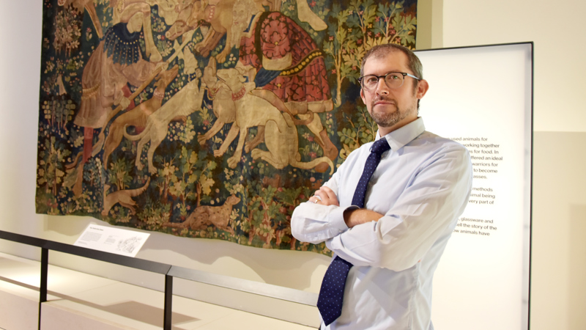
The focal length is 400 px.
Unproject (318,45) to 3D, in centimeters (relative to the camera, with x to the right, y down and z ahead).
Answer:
(17, -80, 271)

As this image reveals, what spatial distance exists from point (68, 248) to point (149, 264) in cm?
70

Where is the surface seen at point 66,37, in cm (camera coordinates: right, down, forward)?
(-225, -126, 401)

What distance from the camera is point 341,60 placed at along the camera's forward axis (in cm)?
264

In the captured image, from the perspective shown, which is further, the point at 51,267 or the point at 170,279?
the point at 51,267

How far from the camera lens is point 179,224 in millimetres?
3281

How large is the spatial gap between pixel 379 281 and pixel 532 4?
1851 millimetres

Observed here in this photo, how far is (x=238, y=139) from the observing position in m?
3.04

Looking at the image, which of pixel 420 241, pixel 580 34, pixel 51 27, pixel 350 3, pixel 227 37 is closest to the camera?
pixel 420 241

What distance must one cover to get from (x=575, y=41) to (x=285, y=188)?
1.85 m

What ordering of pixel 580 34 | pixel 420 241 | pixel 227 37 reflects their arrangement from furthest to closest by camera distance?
1. pixel 227 37
2. pixel 580 34
3. pixel 420 241

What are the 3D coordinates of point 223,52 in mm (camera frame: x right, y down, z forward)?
(-537, -863, 3100)

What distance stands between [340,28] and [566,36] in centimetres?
126

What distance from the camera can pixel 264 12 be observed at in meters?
2.90

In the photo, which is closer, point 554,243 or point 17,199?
point 554,243

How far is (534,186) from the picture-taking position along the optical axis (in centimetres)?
215

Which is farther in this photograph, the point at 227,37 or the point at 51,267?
the point at 51,267

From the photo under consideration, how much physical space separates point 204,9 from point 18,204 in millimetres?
3162

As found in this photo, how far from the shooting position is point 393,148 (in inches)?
53.5

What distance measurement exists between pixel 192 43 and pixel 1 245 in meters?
3.56

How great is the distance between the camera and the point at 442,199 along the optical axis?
118 cm

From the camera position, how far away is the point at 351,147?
2.60m

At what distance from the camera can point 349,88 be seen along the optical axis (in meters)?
2.62
